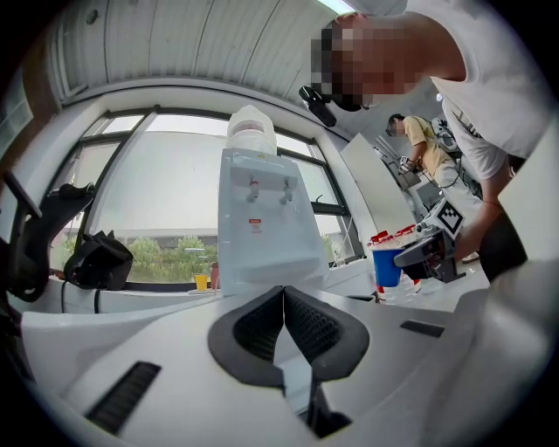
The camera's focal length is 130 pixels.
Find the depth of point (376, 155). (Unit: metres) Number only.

1.21

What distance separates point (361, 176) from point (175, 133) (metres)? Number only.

2.25

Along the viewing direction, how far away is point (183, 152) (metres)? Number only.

1.04

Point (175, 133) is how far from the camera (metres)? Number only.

1.08

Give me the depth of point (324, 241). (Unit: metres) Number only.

1.37

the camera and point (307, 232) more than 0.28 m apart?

yes

